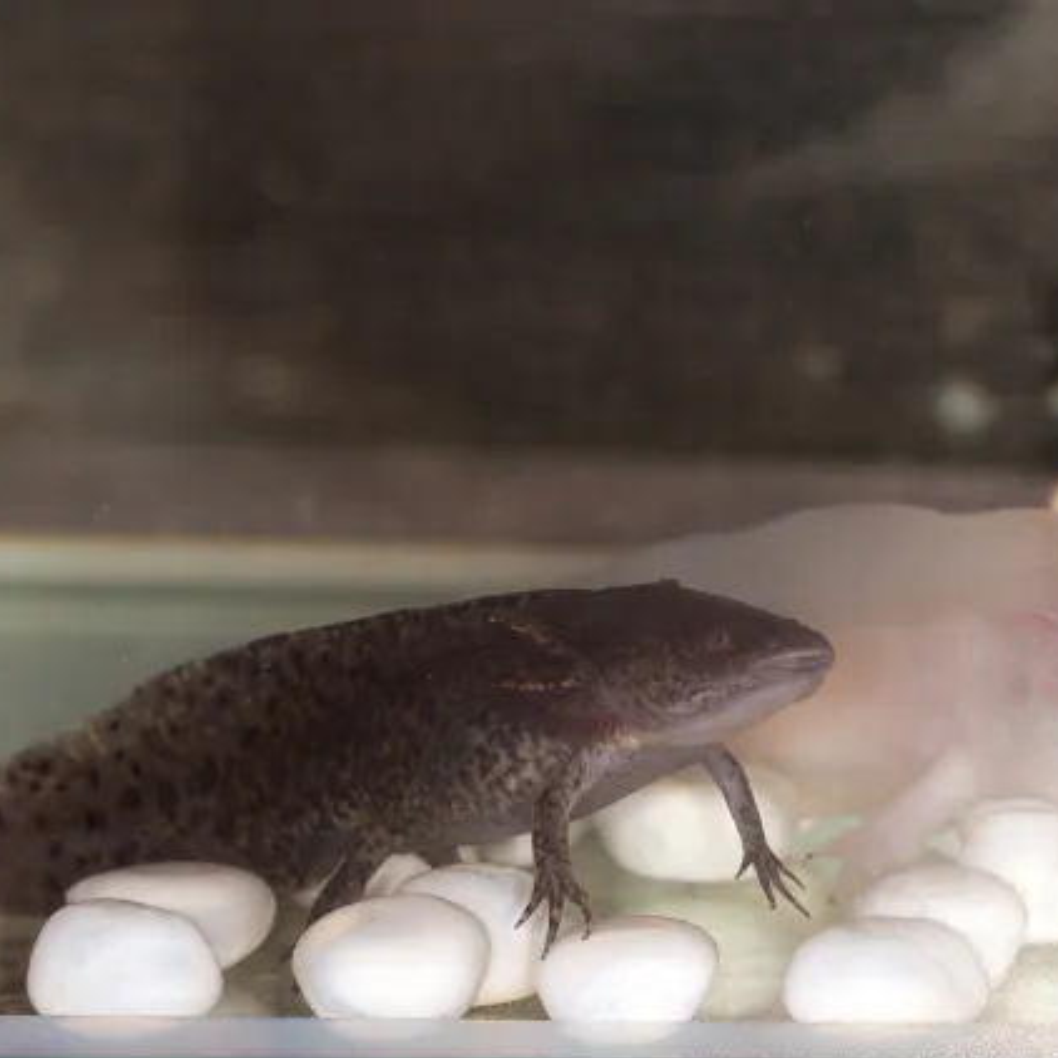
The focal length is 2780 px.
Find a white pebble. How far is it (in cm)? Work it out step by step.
Position in the image: (194, 898)
Opposite edges: (89, 876), (274, 921)
Apparent span = √((274 - 89)² + (921 - 876)²) = 190 px
Real span ≈ 2.8 cm
Distance = focal length · real span / apparent span = 2780 · 2.8 / 190 = 41.0 cm
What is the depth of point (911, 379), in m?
0.539
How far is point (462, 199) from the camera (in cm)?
53.1
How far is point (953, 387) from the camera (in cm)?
54.0
